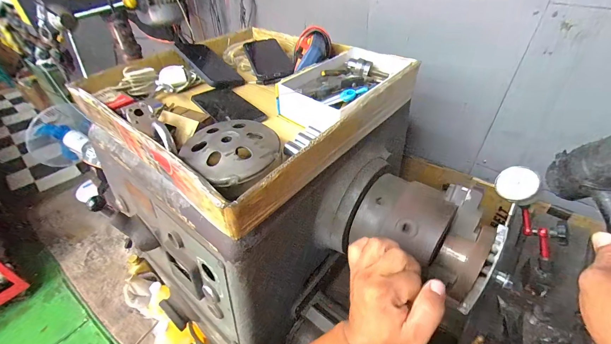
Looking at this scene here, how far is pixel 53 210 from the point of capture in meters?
1.737

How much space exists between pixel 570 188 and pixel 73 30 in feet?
3.767

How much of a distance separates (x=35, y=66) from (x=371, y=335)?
2.077m

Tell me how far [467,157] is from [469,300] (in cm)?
54.3

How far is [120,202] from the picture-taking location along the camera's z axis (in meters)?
0.560

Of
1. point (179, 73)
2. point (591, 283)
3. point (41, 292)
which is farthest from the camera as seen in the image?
point (41, 292)

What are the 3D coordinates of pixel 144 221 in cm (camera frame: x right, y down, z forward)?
(-27.9, 8.5, 49.1)

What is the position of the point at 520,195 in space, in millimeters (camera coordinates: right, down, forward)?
(308, 33, 407)

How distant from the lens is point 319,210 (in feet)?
1.444

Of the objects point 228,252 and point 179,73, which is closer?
point 228,252

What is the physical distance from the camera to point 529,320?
332 millimetres

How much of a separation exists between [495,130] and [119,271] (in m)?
1.762

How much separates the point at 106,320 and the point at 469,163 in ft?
5.484

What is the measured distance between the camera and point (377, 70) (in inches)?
21.10

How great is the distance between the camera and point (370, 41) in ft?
2.634

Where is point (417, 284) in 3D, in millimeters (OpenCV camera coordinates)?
(116, 117, 294)

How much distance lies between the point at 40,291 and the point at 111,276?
394mm

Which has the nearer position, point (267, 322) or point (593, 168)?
point (593, 168)

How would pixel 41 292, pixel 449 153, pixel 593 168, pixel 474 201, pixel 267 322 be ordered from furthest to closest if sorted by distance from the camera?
pixel 41 292 > pixel 449 153 > pixel 267 322 > pixel 474 201 > pixel 593 168

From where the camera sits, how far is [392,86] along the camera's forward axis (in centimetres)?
44.1

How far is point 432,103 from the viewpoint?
78.8 cm

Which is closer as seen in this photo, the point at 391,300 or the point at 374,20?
the point at 391,300

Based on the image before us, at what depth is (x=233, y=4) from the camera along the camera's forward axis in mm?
1018
